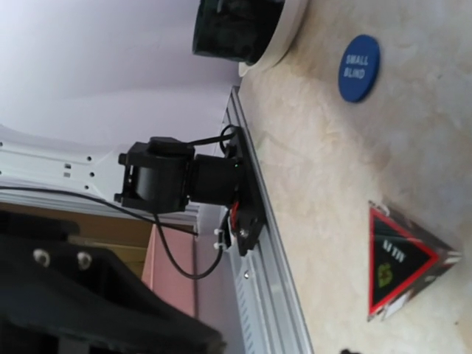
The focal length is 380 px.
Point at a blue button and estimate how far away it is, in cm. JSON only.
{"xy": [359, 66], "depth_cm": 24.6}
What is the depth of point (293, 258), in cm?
31.9
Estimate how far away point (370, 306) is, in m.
0.193
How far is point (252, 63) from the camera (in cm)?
43.7
